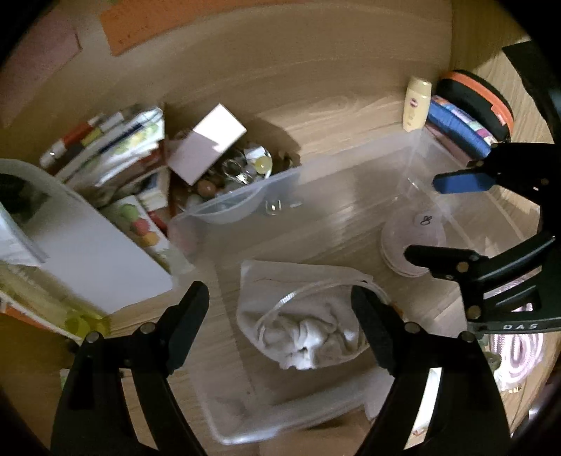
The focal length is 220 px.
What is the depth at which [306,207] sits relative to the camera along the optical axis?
8.11 inches

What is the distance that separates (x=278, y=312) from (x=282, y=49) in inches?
9.87

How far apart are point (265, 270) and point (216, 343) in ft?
0.263

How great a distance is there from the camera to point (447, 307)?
5.65 inches

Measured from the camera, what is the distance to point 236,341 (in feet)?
0.534

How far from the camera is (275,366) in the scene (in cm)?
14.7

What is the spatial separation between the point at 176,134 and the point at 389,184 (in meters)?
0.240

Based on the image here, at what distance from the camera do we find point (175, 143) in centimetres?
16.8

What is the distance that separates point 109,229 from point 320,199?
184 mm

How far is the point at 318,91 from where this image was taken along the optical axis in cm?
23.3

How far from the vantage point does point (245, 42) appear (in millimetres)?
159

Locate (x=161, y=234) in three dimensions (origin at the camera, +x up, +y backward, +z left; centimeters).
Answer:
(-0.6, -16.3, 10.1)

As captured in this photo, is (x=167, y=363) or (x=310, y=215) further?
(x=310, y=215)

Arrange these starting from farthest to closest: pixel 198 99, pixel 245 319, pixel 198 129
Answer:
pixel 198 99
pixel 198 129
pixel 245 319

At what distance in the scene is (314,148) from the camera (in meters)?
0.292

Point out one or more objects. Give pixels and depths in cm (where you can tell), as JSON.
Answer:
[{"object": "white drawstring bag", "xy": [305, 326], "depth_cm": 11.7}, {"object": "white box", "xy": [207, 143], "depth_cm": 16.4}, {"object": "orange-trimmed case", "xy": [477, 102]}, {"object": "clear plastic bin", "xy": [336, 164]}, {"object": "cream bottle", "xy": [417, 102], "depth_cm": 24.1}]

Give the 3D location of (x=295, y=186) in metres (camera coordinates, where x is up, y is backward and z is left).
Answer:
(0.034, -0.176, -0.012)

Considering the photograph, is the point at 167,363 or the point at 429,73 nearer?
the point at 167,363
